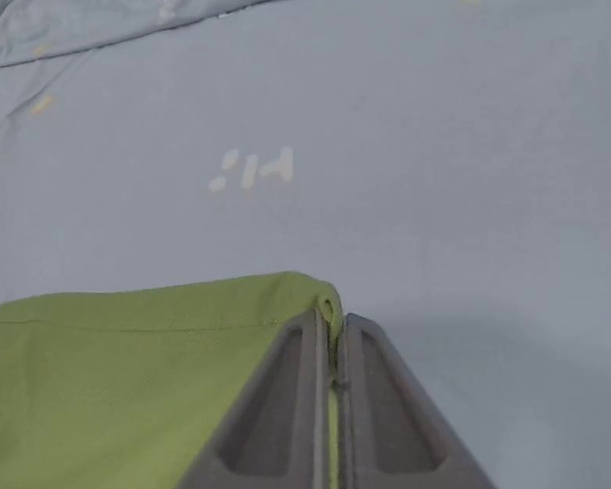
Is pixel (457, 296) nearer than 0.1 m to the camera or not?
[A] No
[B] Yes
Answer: [A]
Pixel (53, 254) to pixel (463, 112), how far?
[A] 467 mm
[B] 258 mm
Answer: [B]
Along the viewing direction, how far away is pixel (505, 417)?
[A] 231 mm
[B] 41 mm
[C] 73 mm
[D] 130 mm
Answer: [D]
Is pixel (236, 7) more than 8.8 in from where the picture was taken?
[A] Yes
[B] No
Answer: [A]
